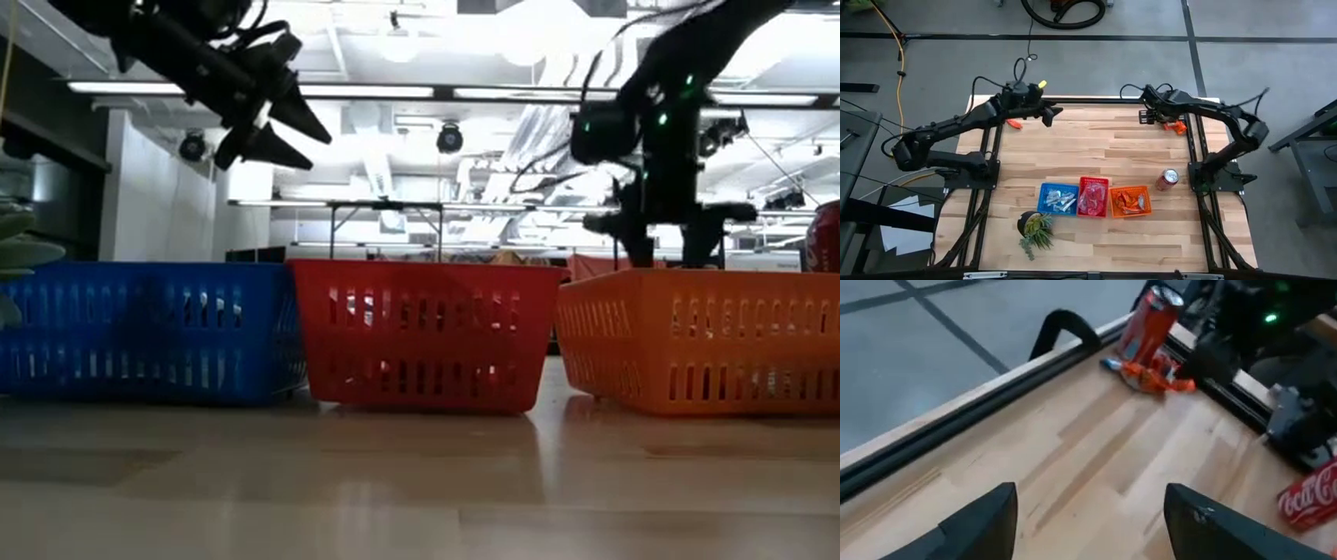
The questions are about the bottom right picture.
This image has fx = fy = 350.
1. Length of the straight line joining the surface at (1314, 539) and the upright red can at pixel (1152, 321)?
40.2 cm
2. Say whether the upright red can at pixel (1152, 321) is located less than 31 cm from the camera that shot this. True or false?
False
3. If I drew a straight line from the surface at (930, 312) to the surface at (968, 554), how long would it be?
207.7 cm
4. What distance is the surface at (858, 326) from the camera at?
157.9 cm
